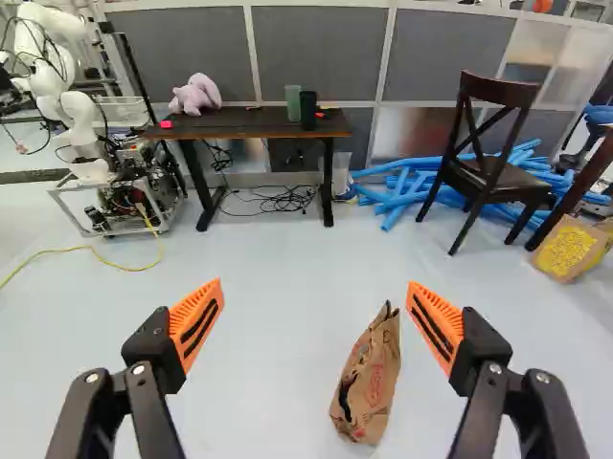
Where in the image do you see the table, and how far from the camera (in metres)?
(245, 122), 1.328 metres

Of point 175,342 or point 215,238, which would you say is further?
point 215,238

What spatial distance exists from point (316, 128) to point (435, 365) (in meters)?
1.287

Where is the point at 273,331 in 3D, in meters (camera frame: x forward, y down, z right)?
(1.070, 0.428, -0.204)

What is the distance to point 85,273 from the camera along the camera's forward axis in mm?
1313

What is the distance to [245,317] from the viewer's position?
1118 mm

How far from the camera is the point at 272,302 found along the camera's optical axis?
1184mm

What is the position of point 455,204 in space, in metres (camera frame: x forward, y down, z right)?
(1.827, -0.293, 1.114)

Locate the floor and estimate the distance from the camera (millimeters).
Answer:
(259, 363), 962 millimeters

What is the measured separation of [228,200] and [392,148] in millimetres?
1473

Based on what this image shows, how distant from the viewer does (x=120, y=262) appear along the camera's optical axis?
1.391m

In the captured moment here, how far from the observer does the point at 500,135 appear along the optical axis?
186.4 cm

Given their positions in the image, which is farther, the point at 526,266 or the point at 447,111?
the point at 447,111

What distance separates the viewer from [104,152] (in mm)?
1253

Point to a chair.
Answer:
(503, 182)

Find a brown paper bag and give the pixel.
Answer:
(373, 377)

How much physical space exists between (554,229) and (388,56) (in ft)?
4.981

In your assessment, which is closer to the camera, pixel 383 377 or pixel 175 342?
pixel 175 342

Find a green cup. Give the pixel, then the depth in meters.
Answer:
[292,101], 1.285 meters

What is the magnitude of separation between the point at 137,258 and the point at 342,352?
1.362m

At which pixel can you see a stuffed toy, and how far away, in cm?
(195, 93), 139.6 cm

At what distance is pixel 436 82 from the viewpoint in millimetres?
1653

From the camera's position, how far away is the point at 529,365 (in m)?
0.953
